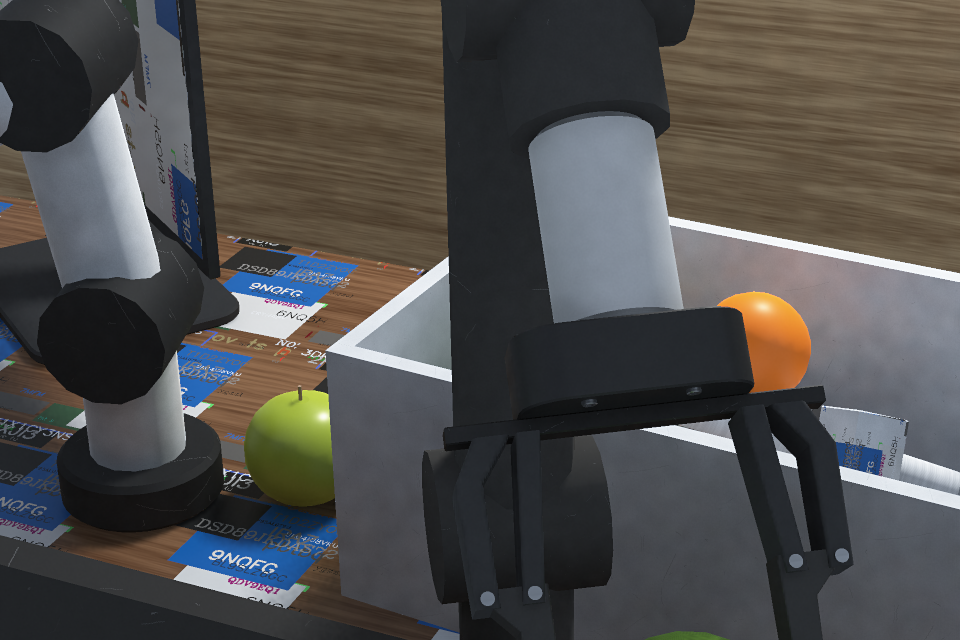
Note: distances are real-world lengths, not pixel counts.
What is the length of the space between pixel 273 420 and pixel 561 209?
627 millimetres

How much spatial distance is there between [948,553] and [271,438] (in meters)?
0.462

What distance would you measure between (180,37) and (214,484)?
0.293 m

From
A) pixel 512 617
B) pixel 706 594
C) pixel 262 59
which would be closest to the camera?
pixel 512 617

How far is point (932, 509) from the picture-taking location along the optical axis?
93.5 centimetres

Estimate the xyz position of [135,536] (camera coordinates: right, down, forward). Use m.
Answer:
(-0.223, 0.140, 1.230)

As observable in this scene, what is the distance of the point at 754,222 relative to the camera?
180.5 centimetres

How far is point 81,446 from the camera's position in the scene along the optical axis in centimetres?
126.5

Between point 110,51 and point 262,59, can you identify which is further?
point 262,59

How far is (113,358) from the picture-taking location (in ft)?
3.877

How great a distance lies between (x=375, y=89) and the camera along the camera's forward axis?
6.289ft

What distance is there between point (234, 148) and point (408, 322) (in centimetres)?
92.1

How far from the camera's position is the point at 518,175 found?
797 millimetres

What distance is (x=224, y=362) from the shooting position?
1.441m

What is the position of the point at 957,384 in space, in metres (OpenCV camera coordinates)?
(0.297, 0.040, 1.181)

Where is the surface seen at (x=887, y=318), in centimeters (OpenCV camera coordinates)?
(25.4, -0.1, 118.6)

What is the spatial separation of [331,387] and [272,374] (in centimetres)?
33.0

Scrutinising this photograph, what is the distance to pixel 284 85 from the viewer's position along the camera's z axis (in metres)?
1.960

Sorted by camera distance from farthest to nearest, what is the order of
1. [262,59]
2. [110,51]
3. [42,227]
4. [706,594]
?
[262,59] > [42,227] > [110,51] > [706,594]

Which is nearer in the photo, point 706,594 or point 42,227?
point 706,594

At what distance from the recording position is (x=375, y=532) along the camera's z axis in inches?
44.49

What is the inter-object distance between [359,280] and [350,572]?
1.476 feet
